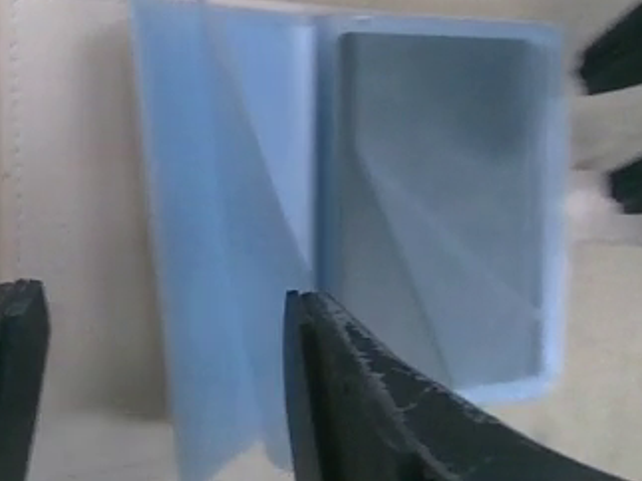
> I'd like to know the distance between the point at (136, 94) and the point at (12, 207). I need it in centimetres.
3.6
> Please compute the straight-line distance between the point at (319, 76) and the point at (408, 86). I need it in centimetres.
2.2
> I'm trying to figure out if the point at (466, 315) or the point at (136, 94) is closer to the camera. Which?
point at (136, 94)
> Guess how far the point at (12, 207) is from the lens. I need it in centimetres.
17.2
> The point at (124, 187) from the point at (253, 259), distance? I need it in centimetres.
3.4
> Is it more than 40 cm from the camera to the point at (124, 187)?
no
